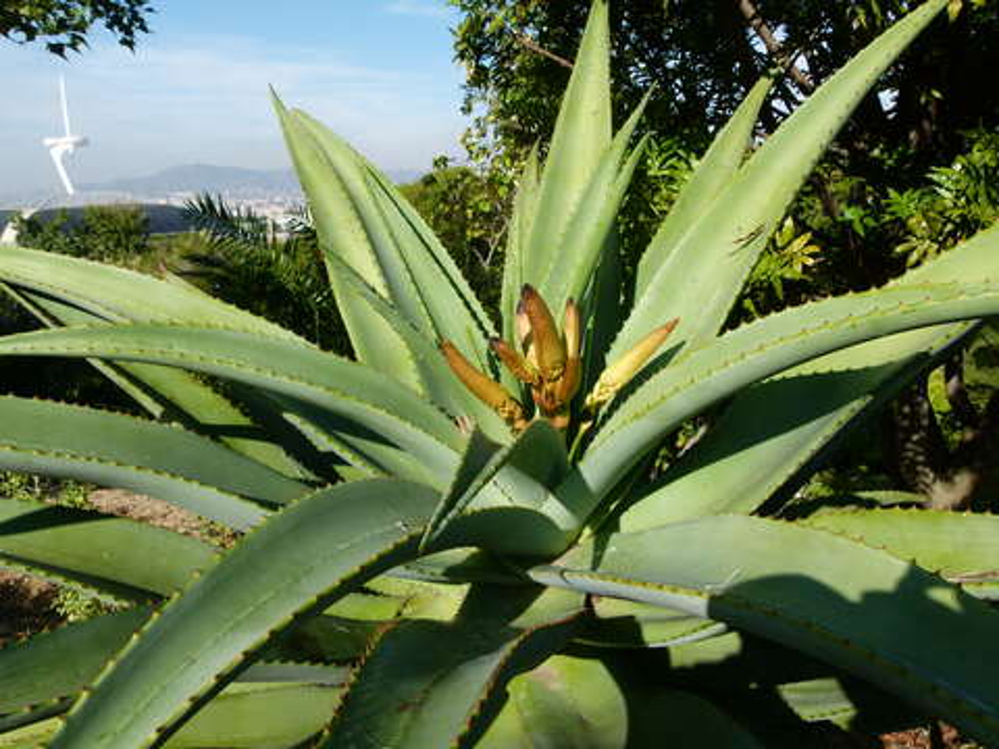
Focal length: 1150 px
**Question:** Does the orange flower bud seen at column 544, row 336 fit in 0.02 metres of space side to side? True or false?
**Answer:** false

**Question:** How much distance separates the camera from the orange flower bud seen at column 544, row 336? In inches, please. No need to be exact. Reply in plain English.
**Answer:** The orange flower bud seen at column 544, row 336 sits 68 inches from the camera.

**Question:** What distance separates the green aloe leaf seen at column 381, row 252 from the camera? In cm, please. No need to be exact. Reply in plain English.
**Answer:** The green aloe leaf seen at column 381, row 252 sits 199 centimetres from the camera.

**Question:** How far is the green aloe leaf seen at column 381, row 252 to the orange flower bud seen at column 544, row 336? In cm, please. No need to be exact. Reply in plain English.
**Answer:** The distance of the green aloe leaf seen at column 381, row 252 from the orange flower bud seen at column 544, row 336 is about 40 centimetres.

